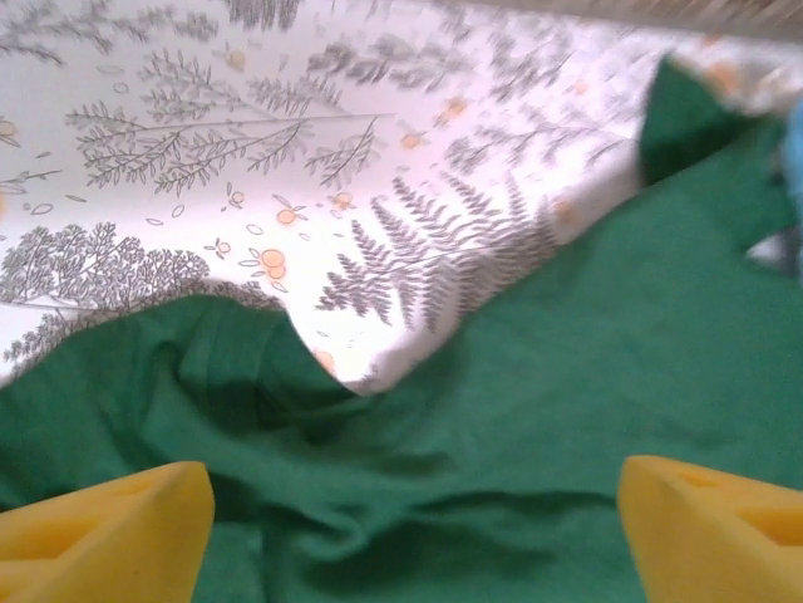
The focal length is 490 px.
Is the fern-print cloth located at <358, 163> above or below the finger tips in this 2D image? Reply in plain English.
In the 2D image, the fern-print cloth located at <358, 163> is above the finger tips.

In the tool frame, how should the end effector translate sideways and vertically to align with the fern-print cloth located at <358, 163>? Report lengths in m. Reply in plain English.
The in-plane displacement from the gripper axis to the fern-print cloth located at <358, 163> amounts to 0.030 m to the left and 0.021 m up.

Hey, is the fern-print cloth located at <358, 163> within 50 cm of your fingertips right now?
Yes.

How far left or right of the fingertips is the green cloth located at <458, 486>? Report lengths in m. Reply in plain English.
I need to move sideways to line up with the green cloth located at <458, 486>, and the move is 0.025 m to the right.

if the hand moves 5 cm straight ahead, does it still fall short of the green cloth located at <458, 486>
Yes.

